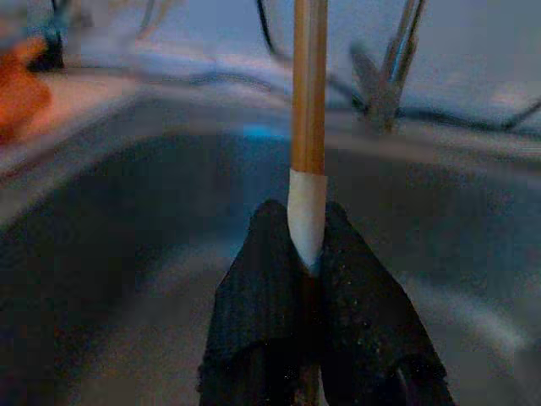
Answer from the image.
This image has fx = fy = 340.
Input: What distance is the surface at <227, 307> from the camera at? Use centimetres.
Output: 6.1 centimetres.
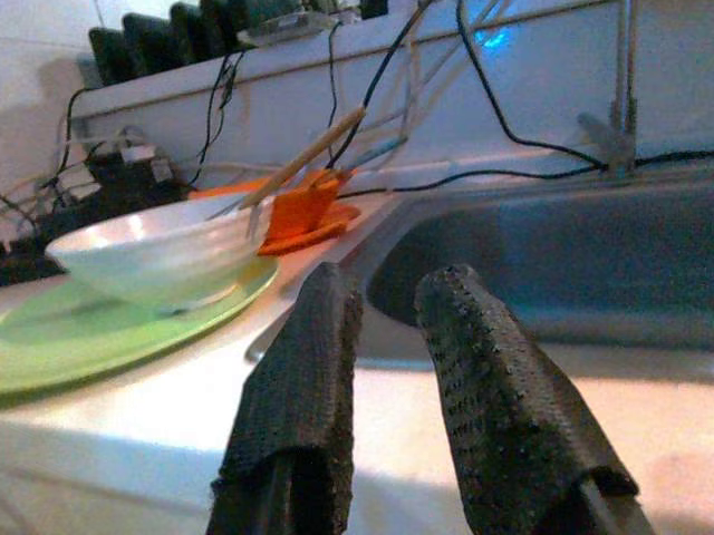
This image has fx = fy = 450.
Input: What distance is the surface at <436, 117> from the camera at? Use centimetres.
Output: 62.2 centimetres.
